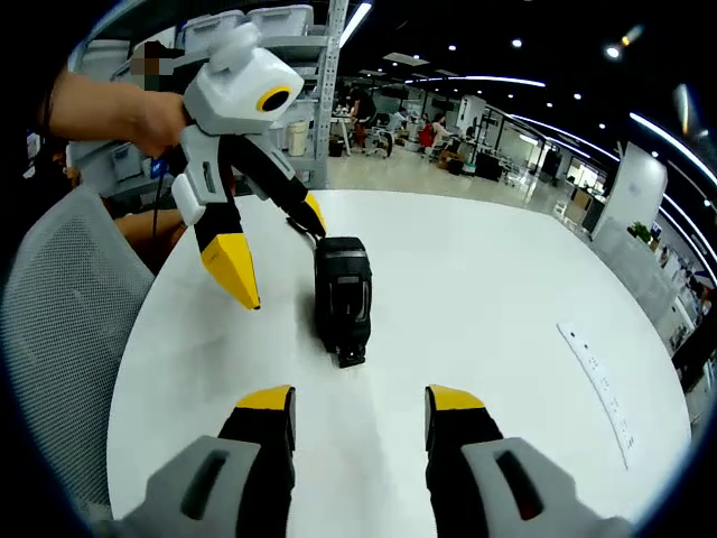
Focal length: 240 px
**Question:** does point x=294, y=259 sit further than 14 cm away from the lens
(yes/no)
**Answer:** Yes

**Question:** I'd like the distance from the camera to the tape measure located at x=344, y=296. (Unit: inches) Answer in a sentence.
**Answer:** Seen from the camera, the tape measure located at x=344, y=296 lies at a depth of 7.0 in.

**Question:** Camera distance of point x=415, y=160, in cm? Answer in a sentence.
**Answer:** Seen from the camera, point x=415, y=160 lies at a depth of 416.5 cm.

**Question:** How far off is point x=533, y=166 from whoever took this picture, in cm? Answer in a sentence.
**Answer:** In camera coordinates, point x=533, y=166 has a depth of 427.8 cm.

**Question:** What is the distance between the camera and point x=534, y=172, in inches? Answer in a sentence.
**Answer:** Looking through the camera, point x=534, y=172 is about 169.3 in away.

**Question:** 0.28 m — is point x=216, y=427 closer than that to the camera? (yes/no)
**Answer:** Yes

